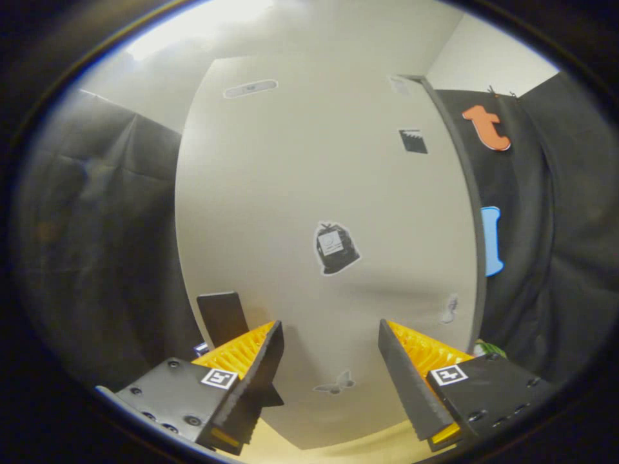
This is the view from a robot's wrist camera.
**Which would the camera see as farther away: pixel [282, 229] or pixel [498, 274]? Reply in plain English.**
Pixel [498, 274] is further.

**Distance of pixel [495, 318] from the lens? Use centimeters. Reply in plain English.**
Pixel [495, 318] sits about 54.4 centimetres away.

**Does the gap between the lens and pixel [472, 133] exceed 30 centimetres? Write 1 for yes and 0 for no.**
1

**How far is pixel [494, 295] to pixel [499, 179]? Use centimeters. Reply in plain English.**
Close to 53.6 centimetres.

**Tell me the distance between the camera and pixel [494, 295]. Use centimeters. Reply in plain English.**
Maybe 55.7 centimetres.

